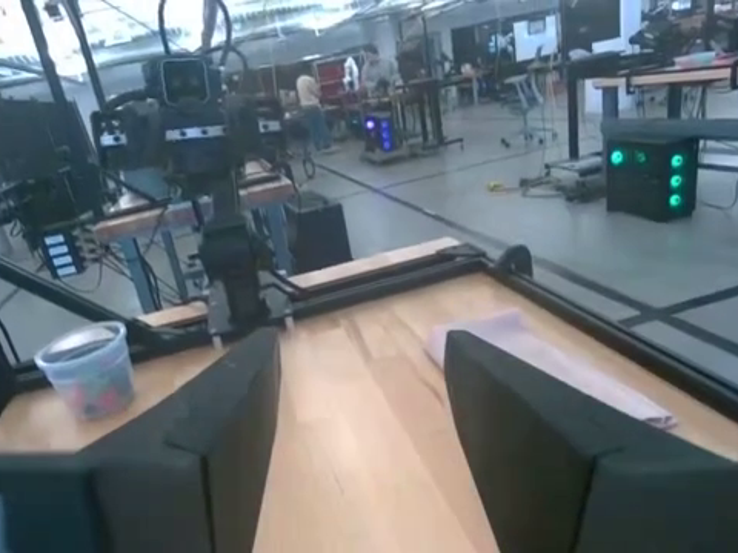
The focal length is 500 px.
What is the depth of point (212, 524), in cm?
6.0
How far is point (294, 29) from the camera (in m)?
4.822
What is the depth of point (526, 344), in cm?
53.3
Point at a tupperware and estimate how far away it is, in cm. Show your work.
Position in the image: (88, 369)
Edge pixels: (76, 329), (102, 416)
Size in the image = √((102 − 76)² + (416 − 329)²) = 91 px
Actual size ≈ 11.2 cm
Distance = focal length × actual size / size in the image = 500 × 11.2 / 91 = 61.5 cm
